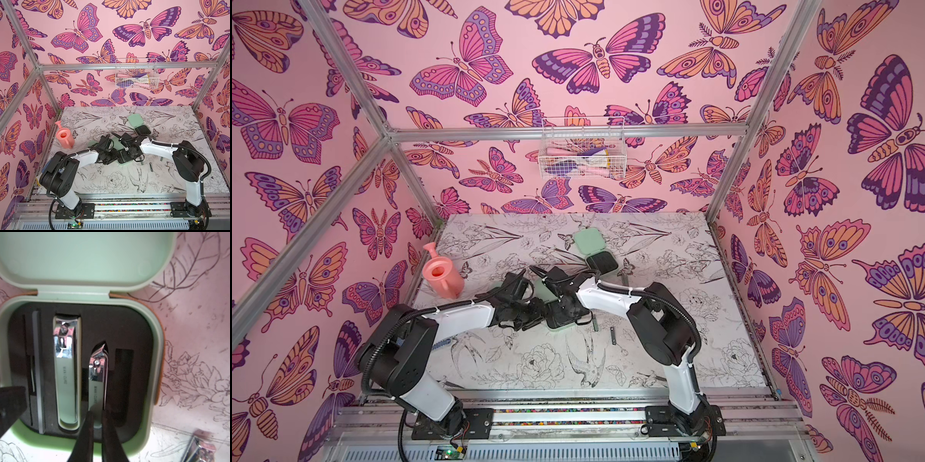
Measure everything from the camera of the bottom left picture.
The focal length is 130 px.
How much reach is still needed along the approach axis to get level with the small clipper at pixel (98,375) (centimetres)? 0.8
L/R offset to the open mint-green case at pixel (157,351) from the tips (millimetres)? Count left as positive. -35
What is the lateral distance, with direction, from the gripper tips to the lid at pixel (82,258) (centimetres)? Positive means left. +1.1
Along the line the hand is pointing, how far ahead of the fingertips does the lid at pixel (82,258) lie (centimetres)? 3.2
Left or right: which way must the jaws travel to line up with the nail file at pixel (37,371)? left
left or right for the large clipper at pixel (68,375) left
